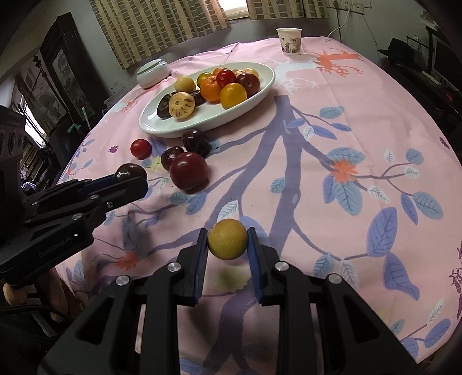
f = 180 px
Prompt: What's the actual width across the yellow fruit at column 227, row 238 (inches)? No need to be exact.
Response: 1

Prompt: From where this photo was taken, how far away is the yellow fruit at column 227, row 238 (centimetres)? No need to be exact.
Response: 11

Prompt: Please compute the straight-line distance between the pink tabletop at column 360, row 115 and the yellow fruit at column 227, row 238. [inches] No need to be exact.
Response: 9

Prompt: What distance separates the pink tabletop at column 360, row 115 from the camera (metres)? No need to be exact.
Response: 0.18

